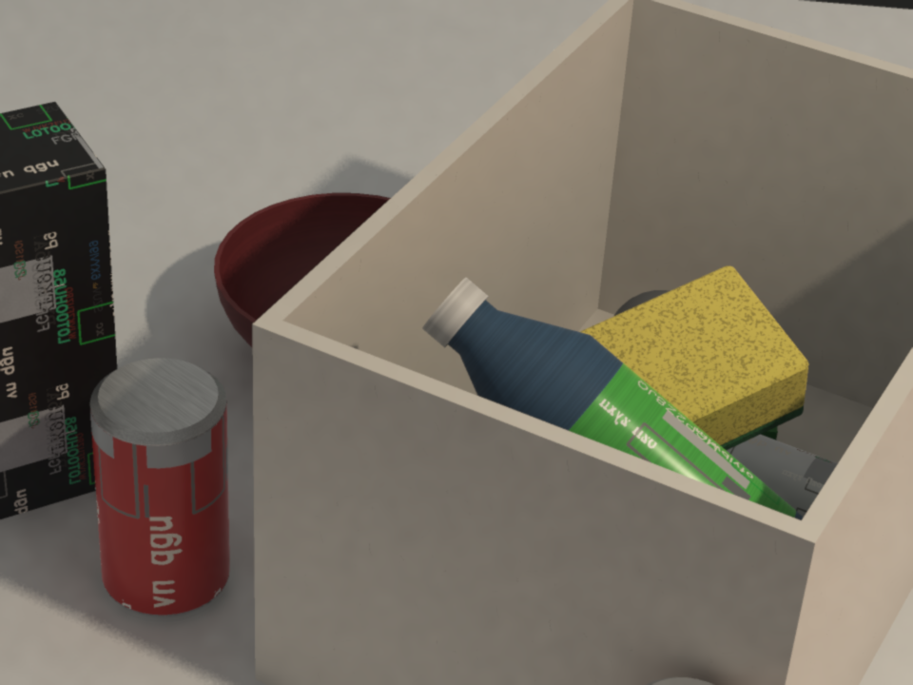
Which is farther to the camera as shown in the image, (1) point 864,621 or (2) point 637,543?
(1) point 864,621

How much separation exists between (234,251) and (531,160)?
227 millimetres

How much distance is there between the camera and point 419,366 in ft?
3.490

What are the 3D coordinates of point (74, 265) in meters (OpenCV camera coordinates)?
(-0.191, -0.038, 1.045)

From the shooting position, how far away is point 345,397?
89.6cm

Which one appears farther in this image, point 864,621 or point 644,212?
point 644,212

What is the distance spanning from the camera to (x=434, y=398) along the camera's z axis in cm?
87.0

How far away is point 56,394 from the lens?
1.086 m

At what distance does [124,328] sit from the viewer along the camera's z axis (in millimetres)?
1256

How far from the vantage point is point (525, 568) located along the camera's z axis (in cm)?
89.7

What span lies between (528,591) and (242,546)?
0.829ft

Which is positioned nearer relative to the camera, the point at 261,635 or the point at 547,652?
the point at 547,652

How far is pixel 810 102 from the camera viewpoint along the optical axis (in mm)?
1142

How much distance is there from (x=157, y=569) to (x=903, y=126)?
0.459 metres

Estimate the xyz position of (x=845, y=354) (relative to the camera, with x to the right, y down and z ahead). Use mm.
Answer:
(228, 7, 1218)

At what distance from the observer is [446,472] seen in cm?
89.0

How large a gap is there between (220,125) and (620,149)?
346mm
